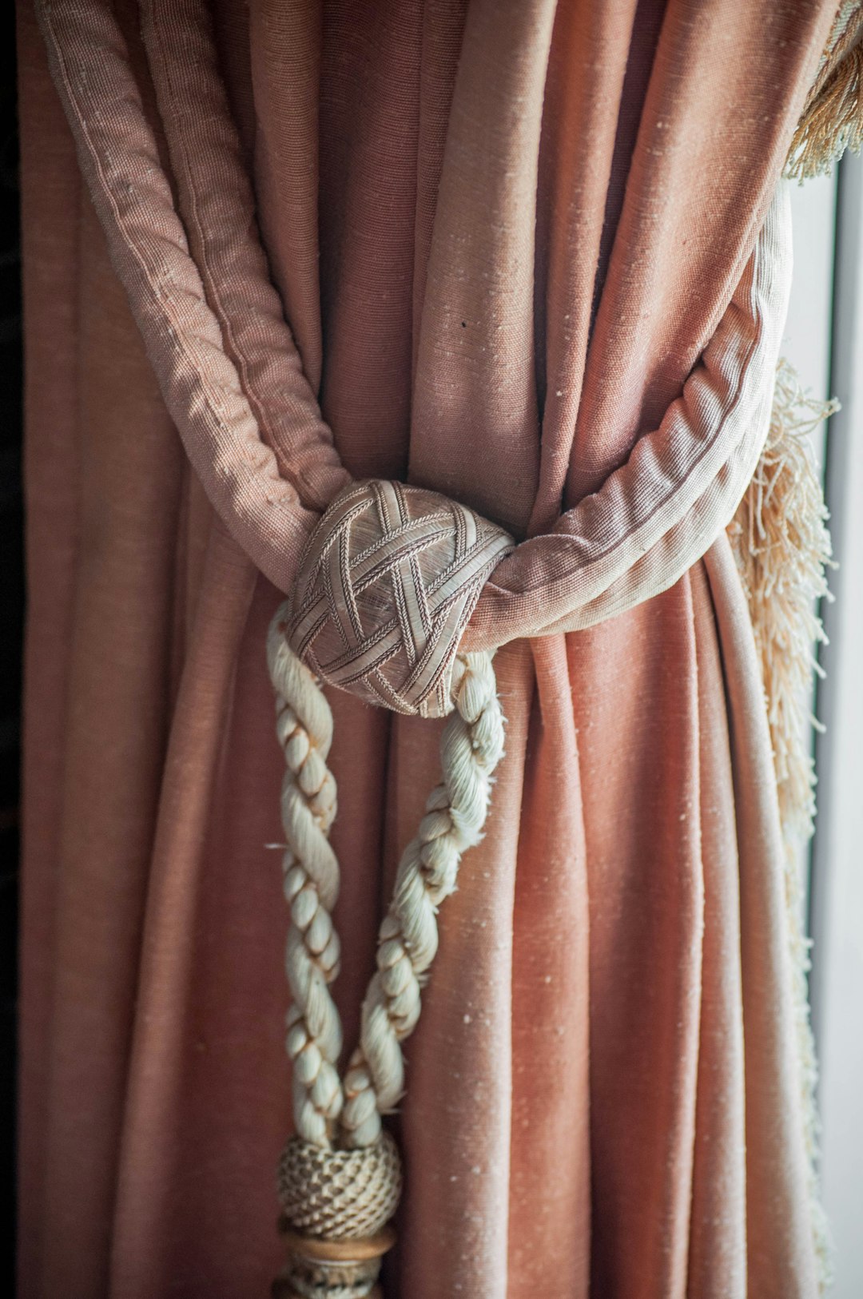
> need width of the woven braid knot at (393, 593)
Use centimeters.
6.0
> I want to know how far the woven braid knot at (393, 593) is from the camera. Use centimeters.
33.3
